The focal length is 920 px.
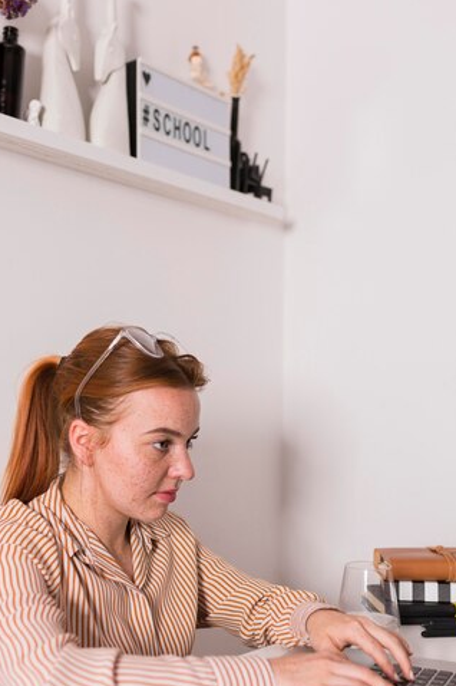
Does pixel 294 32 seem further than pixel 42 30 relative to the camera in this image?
Yes

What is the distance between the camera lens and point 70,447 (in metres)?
1.44

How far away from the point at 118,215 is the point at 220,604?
3.16 feet

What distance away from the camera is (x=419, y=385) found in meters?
2.40

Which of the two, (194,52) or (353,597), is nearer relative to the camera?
(353,597)

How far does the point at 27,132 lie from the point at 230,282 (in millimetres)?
787

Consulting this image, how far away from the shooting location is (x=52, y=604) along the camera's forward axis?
1.09m

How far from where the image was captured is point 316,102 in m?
2.66

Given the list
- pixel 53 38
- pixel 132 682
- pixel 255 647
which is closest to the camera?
pixel 132 682

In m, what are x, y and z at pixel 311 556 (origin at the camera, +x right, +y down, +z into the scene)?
(0.23, 0.60, 2.56)

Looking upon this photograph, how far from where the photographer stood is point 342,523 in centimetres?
251

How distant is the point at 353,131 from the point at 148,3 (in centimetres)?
66

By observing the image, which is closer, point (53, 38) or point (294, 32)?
point (53, 38)

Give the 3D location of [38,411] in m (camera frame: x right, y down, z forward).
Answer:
(-0.31, 0.11, 1.51)

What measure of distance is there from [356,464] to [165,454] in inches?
45.8

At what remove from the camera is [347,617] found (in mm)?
1226

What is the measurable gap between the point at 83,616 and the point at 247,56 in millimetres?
1777

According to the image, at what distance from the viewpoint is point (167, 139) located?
2211mm

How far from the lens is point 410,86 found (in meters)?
2.47

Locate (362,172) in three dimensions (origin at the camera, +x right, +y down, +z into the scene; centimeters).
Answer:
(37, -47, 255)

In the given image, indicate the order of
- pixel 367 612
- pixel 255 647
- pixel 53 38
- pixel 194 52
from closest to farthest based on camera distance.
pixel 367 612
pixel 255 647
pixel 53 38
pixel 194 52

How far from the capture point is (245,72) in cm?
244

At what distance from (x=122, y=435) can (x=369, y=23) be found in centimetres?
164
